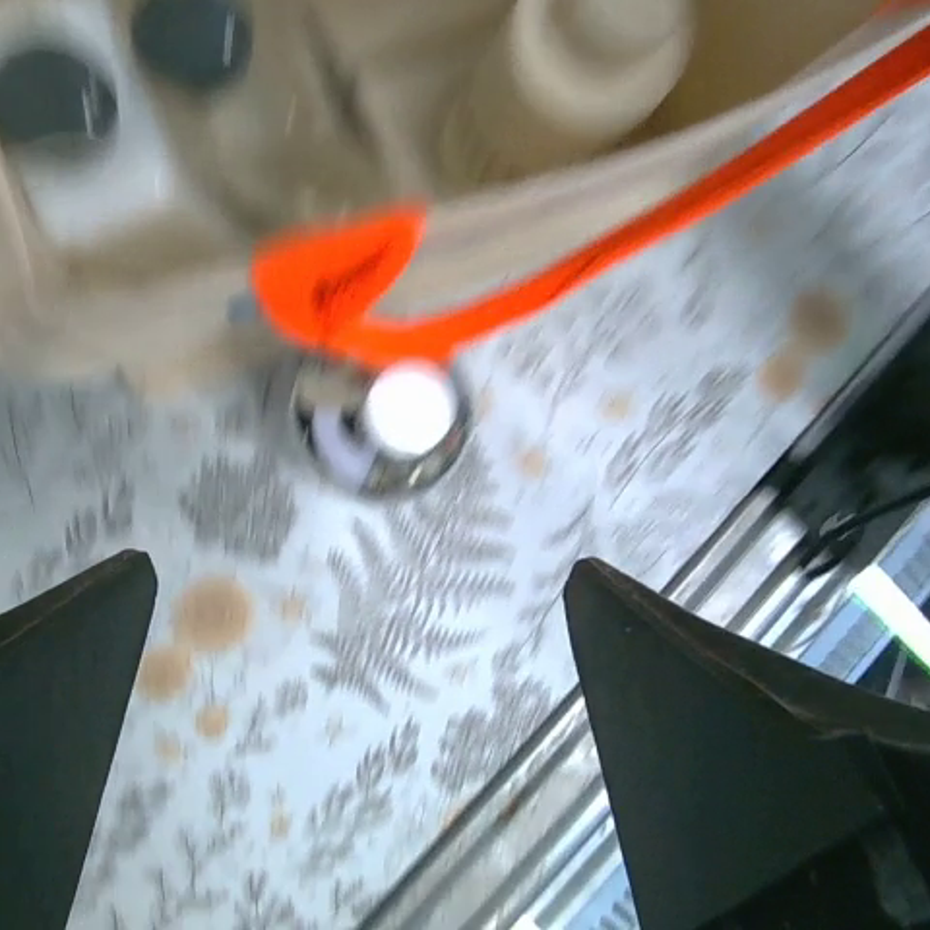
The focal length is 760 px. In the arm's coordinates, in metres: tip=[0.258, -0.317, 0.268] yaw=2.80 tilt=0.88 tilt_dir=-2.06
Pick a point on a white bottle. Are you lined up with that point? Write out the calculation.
White bottle: pixel (578, 72)
Going straight down, the gripper lands at: (279, 504)
Error right in the image ≈ 0.102 m
Error up in the image ≈ 0.167 m
Image right, in the arm's axes = (cos(yaw), sin(yaw)) = (cos(2.80), sin(2.80)) = (-0.942, 0.335)
Image up, in the arm's axes = (-sin(yaw), cos(yaw)) = (-0.335, -0.942)
Move = error right * image right + error up * image up = 0.102 * (-0.942, 0.335) + 0.167 * (-0.335, -0.942) = (-0.152, -0.123) m
Target = tip + move = (0.258, -0.317) + (-0.152, -0.123) = (0.106, -0.440) m
Length of the move = sqrt((-0.152)^2 + (-0.123)^2) = 0.196 m
Lined up (within 0.02 m)? 0.196 >= 0.02, so no
